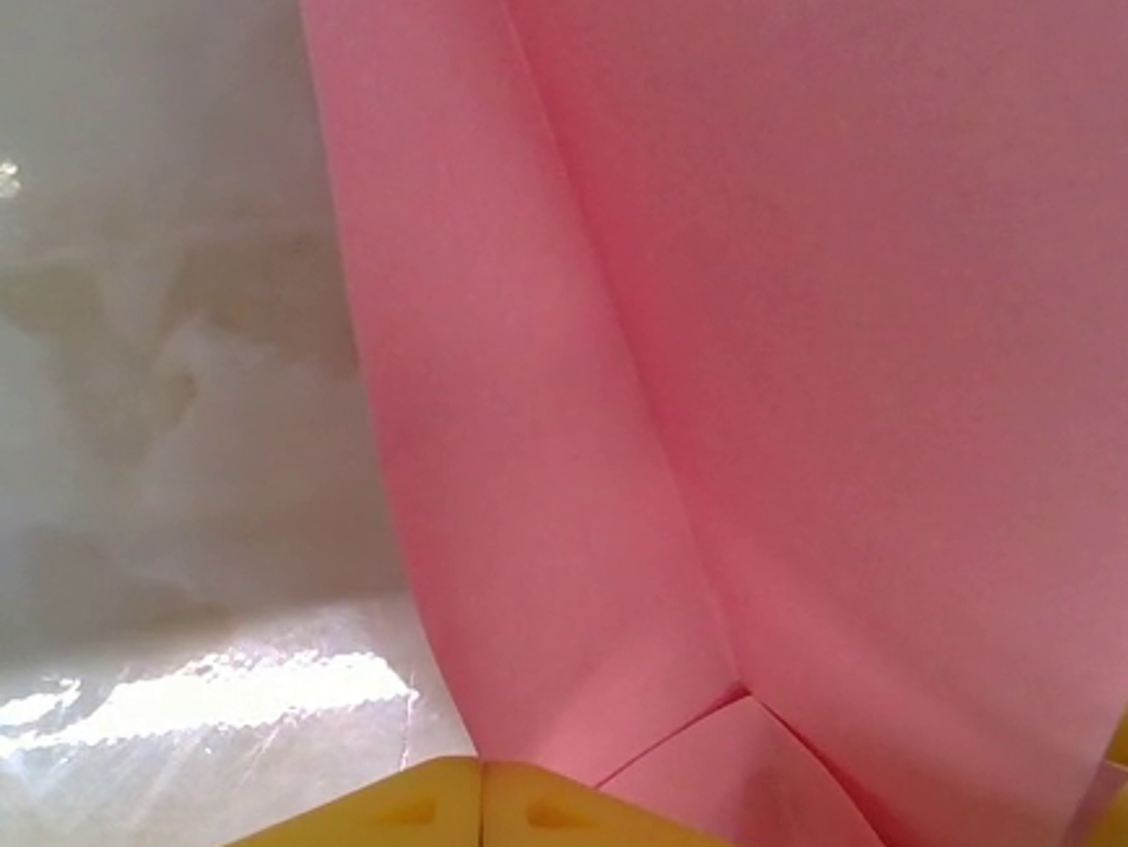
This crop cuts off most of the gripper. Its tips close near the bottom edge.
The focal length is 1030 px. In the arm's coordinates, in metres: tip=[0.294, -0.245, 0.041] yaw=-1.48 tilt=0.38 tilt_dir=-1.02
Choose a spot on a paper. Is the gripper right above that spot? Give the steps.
Paper: at (716, 206)
Spot straight below the gripper: (404, 666)
Offset right in the picture ≈ 0.029 m
Offset up in the picture ≈ 0.053 m
Picture right, in the arm's axes = (cos(yaw), sin(yaw)) = (cos(-1.48), sin(-1.48)) = (0.091, -0.996)
Picture up, in the arm's axes = (-sin(yaw), cos(yaw)) = (0.996, 0.091)
Move = offset right × picture right + offset up × picture up = 0.029 × (0.091, -0.996) + 0.053 × (0.996, 0.091) = (0.055, -0.024) m
New position = tip + move = (0.294, -0.245) + (0.055, -0.024) = (0.349, -0.269) m
Distance to move = √(0.055² + (-0.024)²) = 0.060 m
Lined up (within 0.02 m)? 0.060 ≥ 0.02, so no
